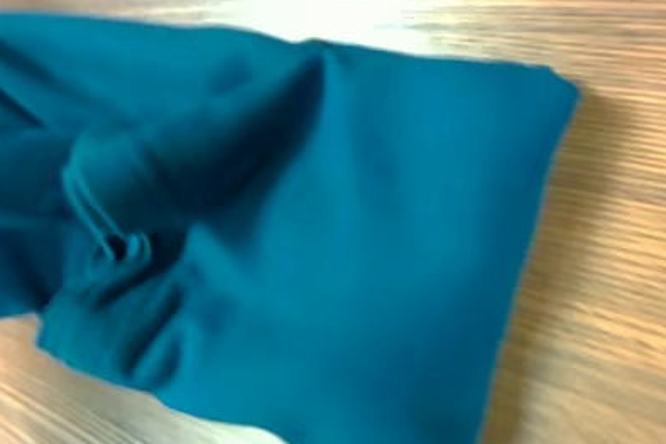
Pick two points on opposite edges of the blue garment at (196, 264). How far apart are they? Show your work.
Physical size ~ 17.6 cm
Opposite edges: (179, 409), (226, 29)
Size in the image = sqrt((226 - 179)**2 + (409 - 29)**2) = 383 px
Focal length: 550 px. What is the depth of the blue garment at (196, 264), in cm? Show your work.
Distance = focal length * physical size / size in the image = 550 * 17.6 / 383 = 25.3 cm
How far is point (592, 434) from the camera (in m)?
0.19
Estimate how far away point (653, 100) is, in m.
0.17
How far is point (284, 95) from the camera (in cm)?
21.9
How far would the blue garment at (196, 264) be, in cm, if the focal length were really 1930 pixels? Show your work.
Distance = focal length * physical size / size in the image = 1930 * 17.6 / 383 = 88.7 cm
